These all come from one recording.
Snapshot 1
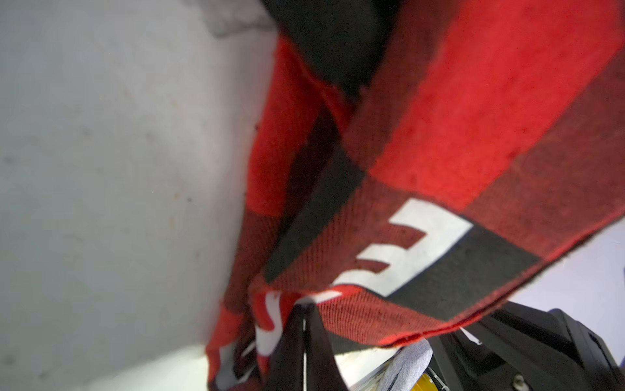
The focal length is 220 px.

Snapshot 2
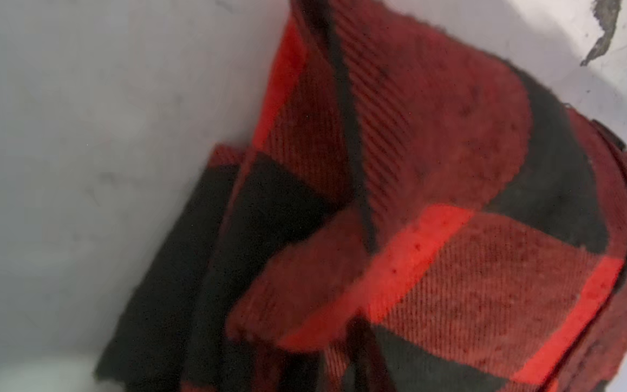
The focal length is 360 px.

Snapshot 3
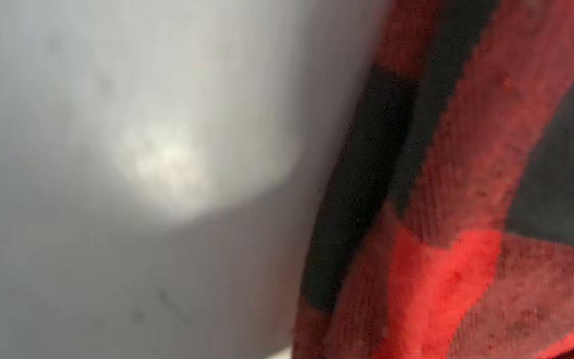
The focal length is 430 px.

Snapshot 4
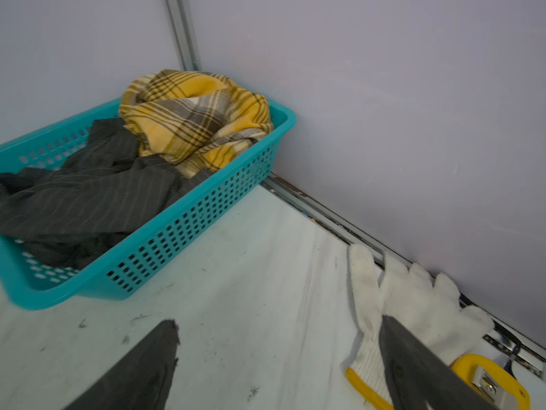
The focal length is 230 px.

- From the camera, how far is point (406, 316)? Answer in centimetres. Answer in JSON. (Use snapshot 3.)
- {"value_cm": 7.6}
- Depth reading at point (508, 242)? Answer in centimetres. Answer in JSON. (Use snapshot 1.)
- {"value_cm": 6.9}
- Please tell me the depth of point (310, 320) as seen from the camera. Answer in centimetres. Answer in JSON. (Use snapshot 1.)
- {"value_cm": 8.2}
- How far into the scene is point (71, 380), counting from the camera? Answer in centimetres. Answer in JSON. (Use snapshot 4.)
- {"value_cm": 23.4}
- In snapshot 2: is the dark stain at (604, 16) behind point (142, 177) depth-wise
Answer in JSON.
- {"value": true}
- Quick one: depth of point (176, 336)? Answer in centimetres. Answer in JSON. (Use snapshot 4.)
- {"value_cm": 9.9}
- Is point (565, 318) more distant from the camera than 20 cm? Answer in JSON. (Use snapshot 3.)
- {"value": false}
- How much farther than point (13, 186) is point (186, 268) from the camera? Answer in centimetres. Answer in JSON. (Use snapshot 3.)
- {"value_cm": 2.3}
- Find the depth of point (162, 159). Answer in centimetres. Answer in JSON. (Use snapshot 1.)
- {"value_cm": 4.4}
